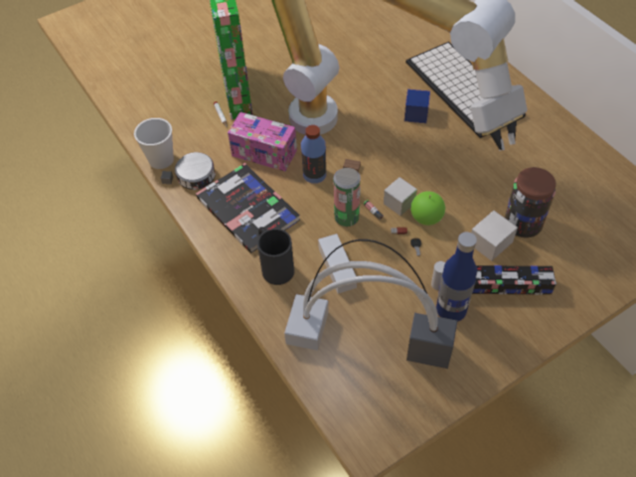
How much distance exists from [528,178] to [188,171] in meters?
0.711

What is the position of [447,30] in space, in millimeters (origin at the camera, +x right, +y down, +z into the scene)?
(240, -385, 1388)

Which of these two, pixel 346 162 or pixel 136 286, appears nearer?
pixel 346 162

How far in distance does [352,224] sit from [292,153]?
234mm

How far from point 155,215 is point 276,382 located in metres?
0.710

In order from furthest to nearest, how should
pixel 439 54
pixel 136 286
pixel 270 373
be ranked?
pixel 136 286, pixel 270 373, pixel 439 54

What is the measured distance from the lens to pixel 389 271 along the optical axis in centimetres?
123.2

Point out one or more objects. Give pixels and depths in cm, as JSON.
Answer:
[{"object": "jar", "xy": [531, 201], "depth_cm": 144.5}, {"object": "box", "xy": [262, 141], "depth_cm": 161.5}]

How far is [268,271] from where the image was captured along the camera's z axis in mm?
1459

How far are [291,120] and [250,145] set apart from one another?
140mm

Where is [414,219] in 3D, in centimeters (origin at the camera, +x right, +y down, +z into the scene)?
(20.1, -4.0, 155.4)

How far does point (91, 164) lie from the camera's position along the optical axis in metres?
2.531

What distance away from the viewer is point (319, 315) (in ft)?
4.589

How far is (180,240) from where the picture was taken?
7.659ft

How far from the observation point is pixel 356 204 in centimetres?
151.7

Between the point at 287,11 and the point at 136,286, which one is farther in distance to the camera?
the point at 136,286

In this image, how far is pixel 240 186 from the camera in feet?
5.325

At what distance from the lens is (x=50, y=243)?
2342mm
